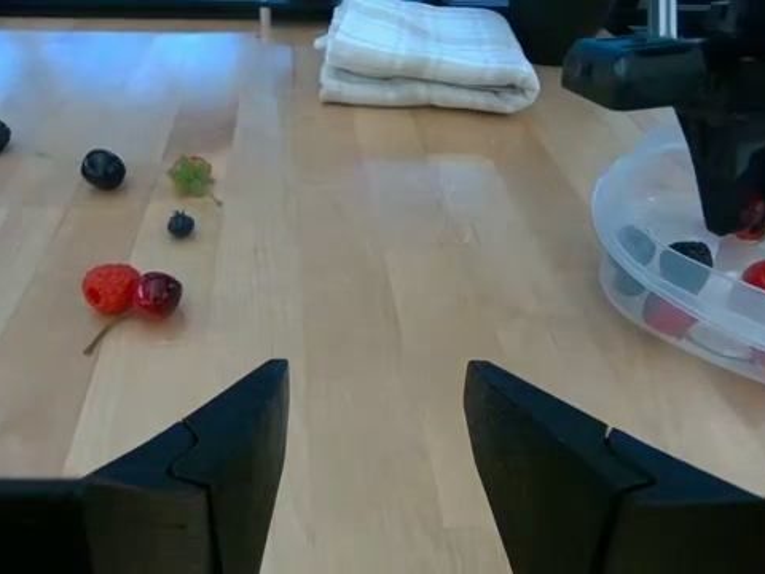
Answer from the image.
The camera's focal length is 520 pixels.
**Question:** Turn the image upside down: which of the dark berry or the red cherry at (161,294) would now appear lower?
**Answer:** the dark berry

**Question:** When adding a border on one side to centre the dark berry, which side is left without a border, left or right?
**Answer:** right

